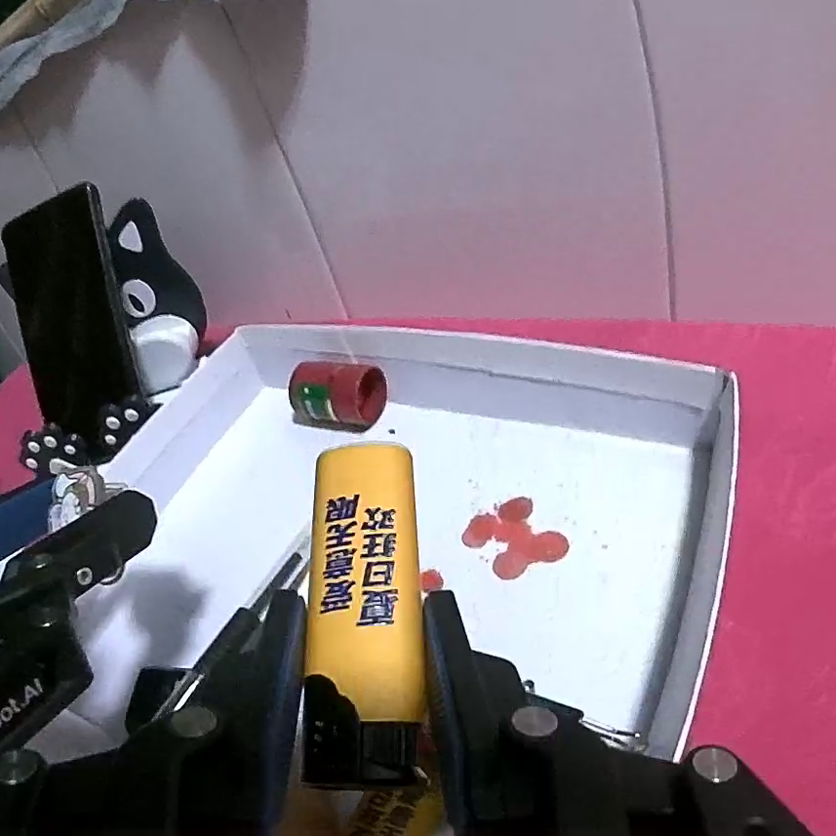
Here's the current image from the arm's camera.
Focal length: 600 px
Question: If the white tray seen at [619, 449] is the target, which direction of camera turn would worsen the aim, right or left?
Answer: Left.

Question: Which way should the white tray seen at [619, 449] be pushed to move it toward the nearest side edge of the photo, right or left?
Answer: Right.

